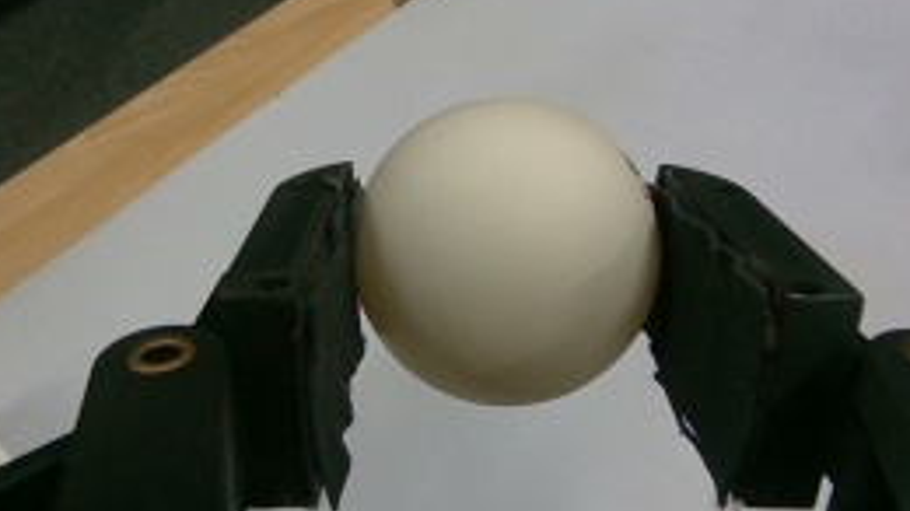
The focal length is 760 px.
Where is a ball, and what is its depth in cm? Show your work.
Pixel: (509, 236)
Edge pixels: (358, 252), (659, 252)
Span in pixels = 659 - 358 = 301 px
Actual span ≈ 3.8 cm
Distance = focal length · actual span / span in pixels = 760 · 3.8 / 301 = 9.6 cm
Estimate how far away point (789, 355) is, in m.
0.072
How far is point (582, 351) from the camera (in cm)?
9.1
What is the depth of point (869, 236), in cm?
34.9
